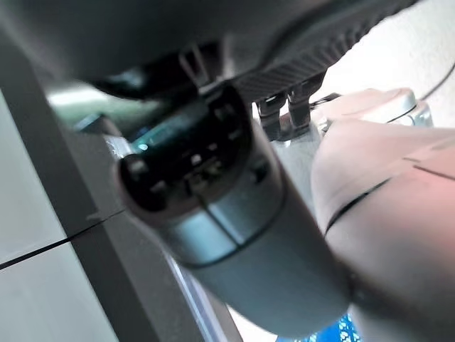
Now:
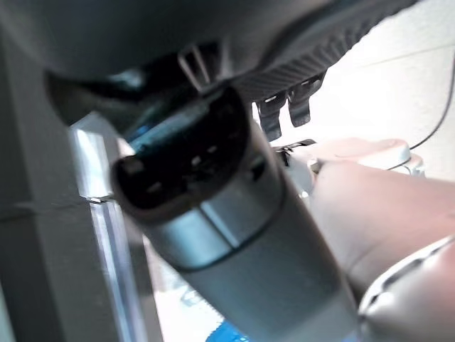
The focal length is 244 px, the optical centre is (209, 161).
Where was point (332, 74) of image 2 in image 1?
hidden
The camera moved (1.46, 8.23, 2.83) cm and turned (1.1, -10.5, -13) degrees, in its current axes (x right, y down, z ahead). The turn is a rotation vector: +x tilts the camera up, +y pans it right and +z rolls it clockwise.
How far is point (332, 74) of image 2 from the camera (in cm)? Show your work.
Match in image 1: hidden, so can't triangulate
Depth ≈ 58.2 cm
